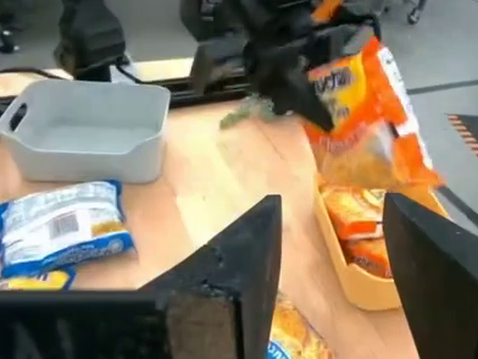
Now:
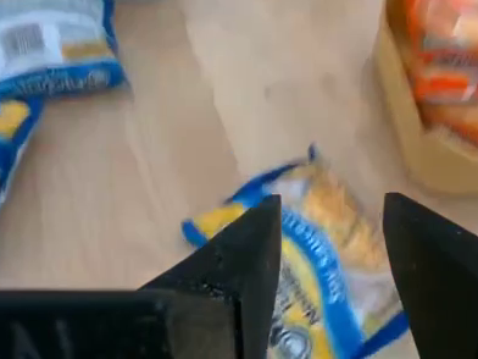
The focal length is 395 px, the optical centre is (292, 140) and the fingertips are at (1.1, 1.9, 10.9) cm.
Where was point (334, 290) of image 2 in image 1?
out of view
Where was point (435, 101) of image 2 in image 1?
[354, 240]
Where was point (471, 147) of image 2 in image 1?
[380, 271]
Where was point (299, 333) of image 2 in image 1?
out of view
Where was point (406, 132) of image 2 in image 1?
[338, 263]
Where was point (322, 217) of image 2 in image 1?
[282, 336]
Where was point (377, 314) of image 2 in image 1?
out of view
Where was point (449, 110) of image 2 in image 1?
[364, 245]
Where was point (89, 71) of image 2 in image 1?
[109, 242]
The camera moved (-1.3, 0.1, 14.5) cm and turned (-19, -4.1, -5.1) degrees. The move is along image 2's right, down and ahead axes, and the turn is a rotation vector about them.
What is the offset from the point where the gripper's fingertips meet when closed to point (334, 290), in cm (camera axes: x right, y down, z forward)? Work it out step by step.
Match in image 1: out of view, so can't triangulate
Estimated depth ≈ 24.5 cm
Right of the camera = (x - centre x) × depth / focal length = (334 - 292) × 24.5 / 395 = 2.6 cm
Down from the camera = (y - centre y) × depth / focal length = (290 - 140) × 24.5 / 395 = 9.3 cm
From the fingertips = (right, down, depth) - fingertips = (2.6, 9.3, 24.5) - (1.1, 1.9, 10.9) = (1.5, 7.4, 13.6) cm
Would the fingertips close on that exact spot? no
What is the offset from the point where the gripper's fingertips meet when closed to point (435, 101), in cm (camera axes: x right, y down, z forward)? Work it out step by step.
Match in image 1: (354, 240)
Lens distortion: small
Corrected for the turn = (354, 240) rotated by (19, 4.1, 5.1) degrees = (378, 114)
Shift in x = 378 - 435 = -57 px
Pixels from centre = 378 - 292 = 86 px
Depth = (focal length × move right - pixels from centre × move ahead) / shift = (395 × (-1.3) - 86 × 14.5) / (-57) = (-513.5 - 1247) / (-57) = -1760.5 / (-57) = 30.9 cm
Right of the camera = (x - centre x) × depth / focal length = (435 - 292) × 30.9 / 395 = 11.2 cm
Down from the camera = (y - centre y) × depth / focal length = (101 - 140) × 30.9 / 395 = -3.1 cm
From the fingertips = (right, down, depth) - fingertips = (11.2, -3.1, 30.9) - (1.1, 1.9, 10.9) = (10.1, -5.0, 20.0) cm
Would the fingertips close on that exact spot? no
